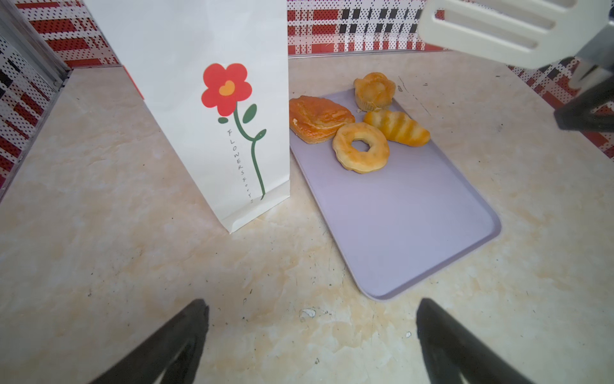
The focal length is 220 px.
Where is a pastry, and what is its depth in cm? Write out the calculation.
Location: (319, 117)
Edges: (322, 98), (322, 142)
Apparent size = 142 - 98 = 44 px
Real size ≈ 8.0 cm
Depth = focal length × real size / apparent size = 220 × 8.0 / 44 = 40.0 cm
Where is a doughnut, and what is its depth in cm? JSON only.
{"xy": [360, 148], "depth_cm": 41.1}
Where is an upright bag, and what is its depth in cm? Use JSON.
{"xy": [199, 83], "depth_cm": 14.8}
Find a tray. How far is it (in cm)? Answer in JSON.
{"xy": [415, 216], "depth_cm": 35.0}
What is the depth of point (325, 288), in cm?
28.9
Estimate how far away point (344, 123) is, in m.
0.417
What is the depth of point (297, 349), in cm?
25.3
